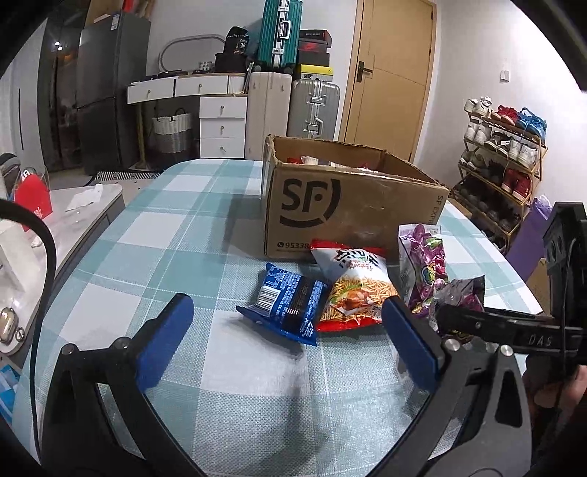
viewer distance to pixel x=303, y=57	1.37 meters.
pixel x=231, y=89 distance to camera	1.37 meters.
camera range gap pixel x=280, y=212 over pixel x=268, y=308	0.05 meters.
